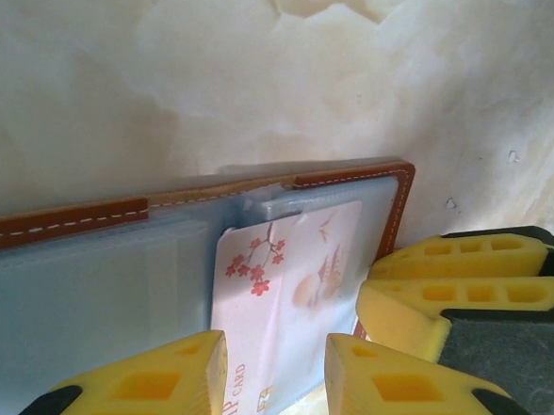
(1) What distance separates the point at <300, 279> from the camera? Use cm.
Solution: 11.7cm
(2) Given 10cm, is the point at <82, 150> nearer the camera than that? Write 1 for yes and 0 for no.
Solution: 1
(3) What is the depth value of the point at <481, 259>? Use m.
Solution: 0.133m
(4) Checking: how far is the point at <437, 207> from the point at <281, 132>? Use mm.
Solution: 104mm
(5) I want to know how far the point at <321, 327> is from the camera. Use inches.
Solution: 5.5in
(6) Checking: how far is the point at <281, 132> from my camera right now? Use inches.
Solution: 4.0in
